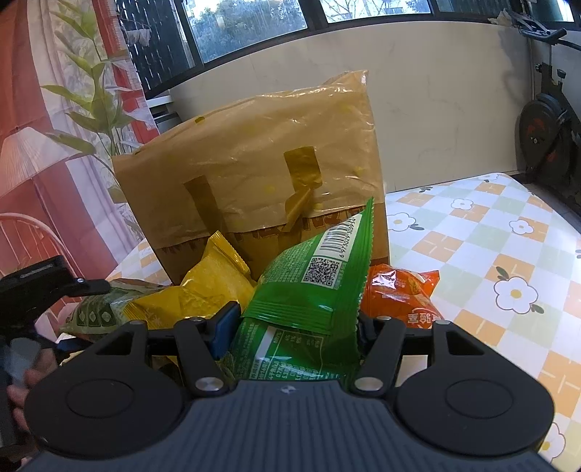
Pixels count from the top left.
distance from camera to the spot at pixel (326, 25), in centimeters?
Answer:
116.7
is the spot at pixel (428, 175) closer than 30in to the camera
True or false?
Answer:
False
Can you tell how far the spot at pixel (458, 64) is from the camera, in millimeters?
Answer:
1048
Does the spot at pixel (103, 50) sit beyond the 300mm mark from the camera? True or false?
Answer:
True
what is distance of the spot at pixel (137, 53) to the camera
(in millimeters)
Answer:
1318
